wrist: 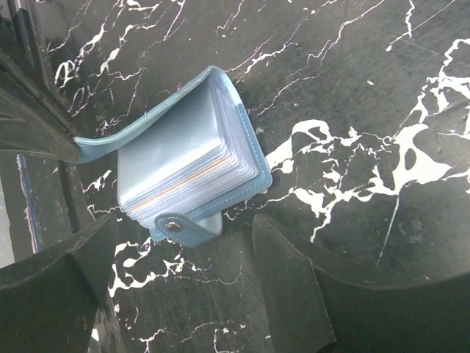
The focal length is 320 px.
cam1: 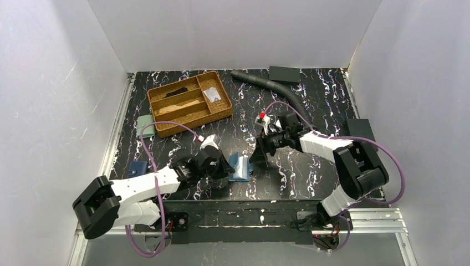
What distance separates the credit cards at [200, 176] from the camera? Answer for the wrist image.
around 6.9 in
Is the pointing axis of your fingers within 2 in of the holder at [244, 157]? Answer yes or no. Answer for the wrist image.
yes
